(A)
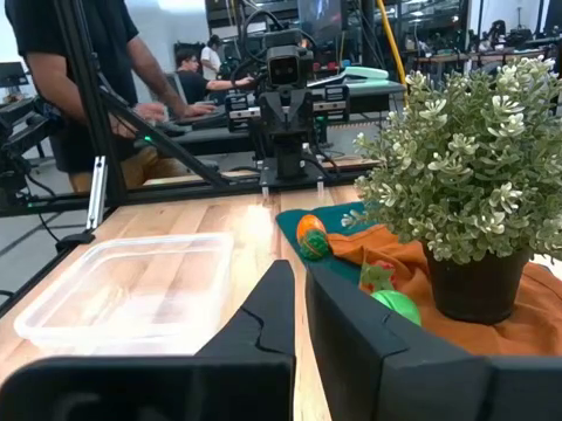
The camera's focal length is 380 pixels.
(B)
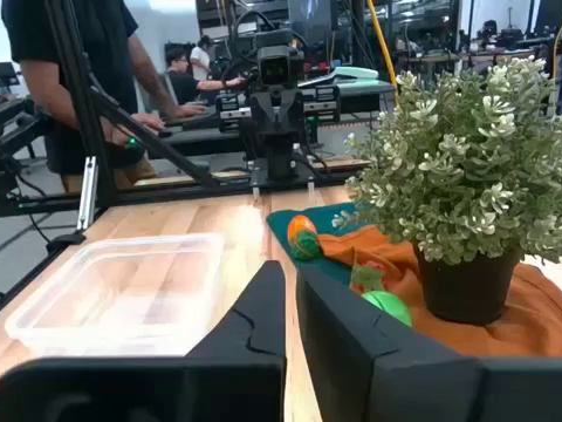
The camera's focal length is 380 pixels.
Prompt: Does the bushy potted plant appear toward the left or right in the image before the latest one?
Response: Right.

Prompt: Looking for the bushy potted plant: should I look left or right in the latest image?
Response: Right.

